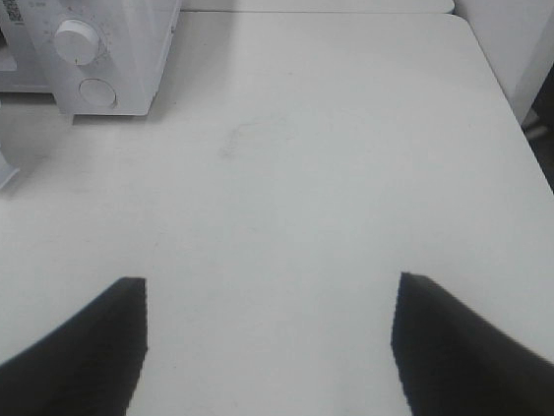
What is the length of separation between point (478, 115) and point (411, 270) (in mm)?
237

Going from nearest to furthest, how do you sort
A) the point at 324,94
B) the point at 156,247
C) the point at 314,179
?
the point at 156,247
the point at 314,179
the point at 324,94

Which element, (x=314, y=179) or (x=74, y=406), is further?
(x=314, y=179)

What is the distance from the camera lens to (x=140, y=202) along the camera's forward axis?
465 mm

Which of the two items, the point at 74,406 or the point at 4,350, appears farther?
the point at 4,350

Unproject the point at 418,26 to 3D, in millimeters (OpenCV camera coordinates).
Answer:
(196, -253, 676)

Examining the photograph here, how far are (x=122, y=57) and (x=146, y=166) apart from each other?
10.8cm

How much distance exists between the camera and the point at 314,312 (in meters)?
0.397

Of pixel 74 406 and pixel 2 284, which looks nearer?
pixel 74 406

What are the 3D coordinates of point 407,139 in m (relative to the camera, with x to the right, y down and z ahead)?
(0.141, -0.075, 0.530)

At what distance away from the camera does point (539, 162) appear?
652mm

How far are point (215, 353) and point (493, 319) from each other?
219mm

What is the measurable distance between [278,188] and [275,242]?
0.212 feet

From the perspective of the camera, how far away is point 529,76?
1.847 ft

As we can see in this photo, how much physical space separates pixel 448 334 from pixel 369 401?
0.288m

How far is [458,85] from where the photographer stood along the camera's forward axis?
0.593m

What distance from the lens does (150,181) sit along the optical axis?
0.482 metres

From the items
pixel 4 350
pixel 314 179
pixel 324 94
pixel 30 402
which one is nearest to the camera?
pixel 30 402

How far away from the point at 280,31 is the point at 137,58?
252 millimetres

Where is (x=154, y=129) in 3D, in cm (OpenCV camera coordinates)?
(-13.3, -8.6, 53.0)

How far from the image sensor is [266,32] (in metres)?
0.656

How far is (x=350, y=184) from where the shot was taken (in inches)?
19.11

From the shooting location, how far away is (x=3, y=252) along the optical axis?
427 mm
